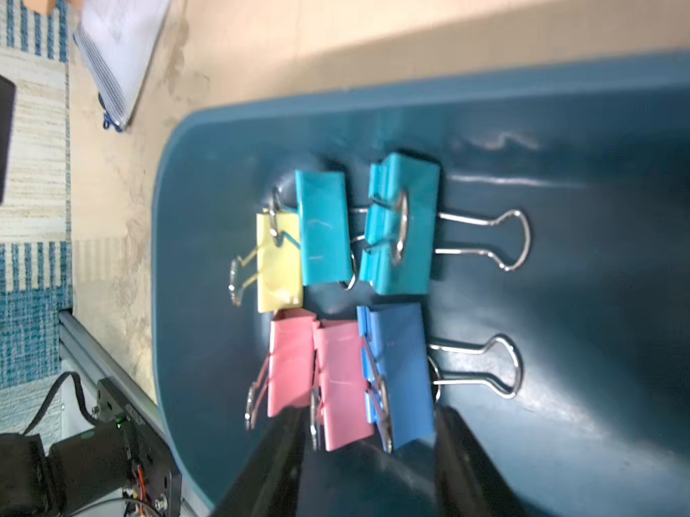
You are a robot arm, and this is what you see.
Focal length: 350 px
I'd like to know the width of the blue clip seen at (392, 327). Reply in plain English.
Somewhere near 1.0 inches.
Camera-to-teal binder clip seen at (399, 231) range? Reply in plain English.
I'd estimate 5.3 inches.
